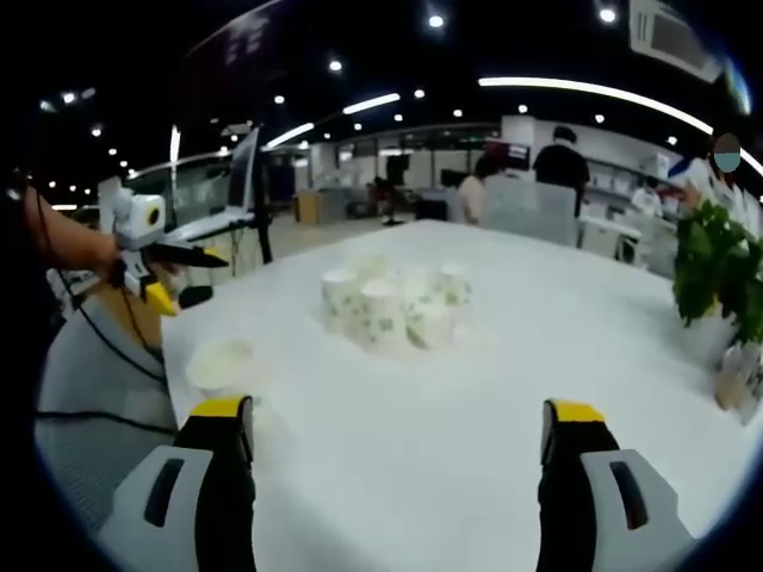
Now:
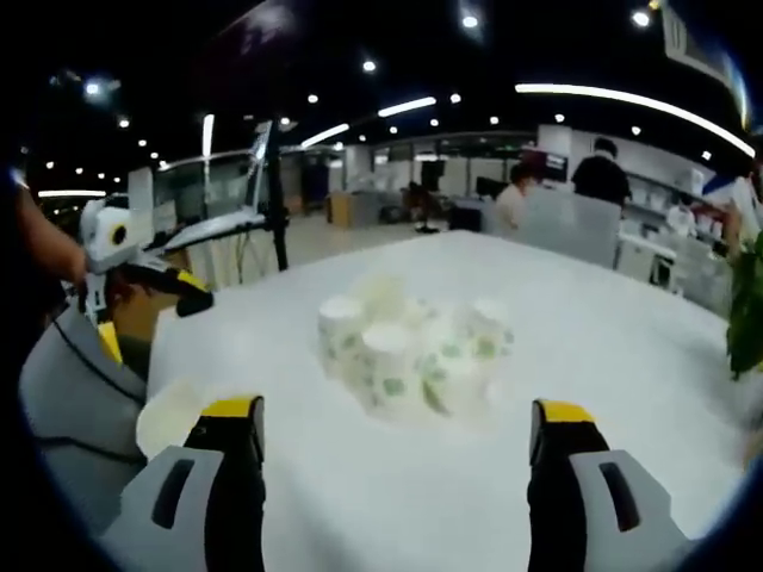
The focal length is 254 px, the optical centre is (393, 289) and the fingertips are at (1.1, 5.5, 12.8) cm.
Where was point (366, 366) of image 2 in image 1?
[364, 312]
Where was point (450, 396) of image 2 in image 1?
[427, 333]
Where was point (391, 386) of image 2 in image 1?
[384, 324]
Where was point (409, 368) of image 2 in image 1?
[396, 311]
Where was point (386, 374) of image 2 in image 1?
[380, 315]
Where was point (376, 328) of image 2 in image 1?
[370, 285]
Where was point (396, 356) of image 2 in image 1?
[388, 300]
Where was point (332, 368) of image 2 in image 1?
[333, 325]
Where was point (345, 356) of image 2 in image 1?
[345, 311]
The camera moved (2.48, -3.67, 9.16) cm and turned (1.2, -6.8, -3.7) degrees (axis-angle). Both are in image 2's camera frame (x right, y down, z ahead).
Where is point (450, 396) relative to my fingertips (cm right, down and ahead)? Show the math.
Match in image 1: (427, 333)
Lens distortion: too large to triangulate
Depth ≈ 22.7 cm
Right of the camera ≈ 5.4 cm
Down from the camera ≈ 10.4 cm
Offset = (right, down, depth) − fingertips = (5.4, 10.4, 22.7) − (1.1, 5.5, 12.8) = (4.3, 4.9, 9.9) cm
Would the fingertips close on that exact spot? no
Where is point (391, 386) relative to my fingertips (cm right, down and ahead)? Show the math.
Match in image 1: (384, 324)
Lens distortion: too large to triangulate
Depth ≈ 21.4 cm
Right of the camera ≈ -0.2 cm
Down from the camera ≈ 8.6 cm
Offset = (right, down, depth) − fingertips = (-0.2, 8.6, 21.4) − (1.1, 5.5, 12.8) = (-1.3, 3.1, 8.6) cm
Would the fingertips close on that exact spot? no
